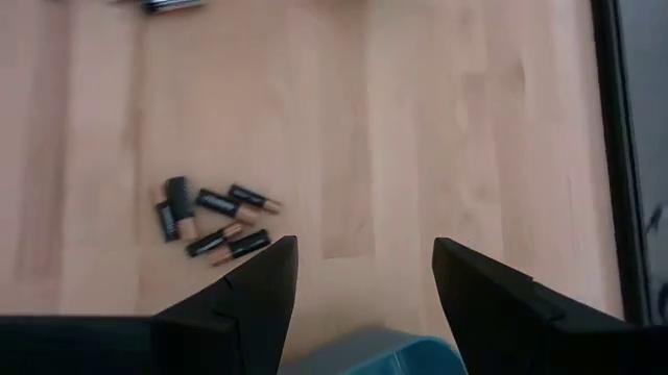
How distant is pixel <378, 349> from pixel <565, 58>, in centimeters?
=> Straight line: 39.7 centimeters.
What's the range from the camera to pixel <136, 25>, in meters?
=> 0.262 meters or so.
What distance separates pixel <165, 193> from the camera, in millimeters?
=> 256 millimeters.
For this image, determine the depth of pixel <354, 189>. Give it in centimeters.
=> It's roughly 30.1 centimeters from the lens.
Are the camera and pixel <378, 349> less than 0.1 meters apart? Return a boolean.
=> False
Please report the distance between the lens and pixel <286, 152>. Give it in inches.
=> 11.3 inches or so.
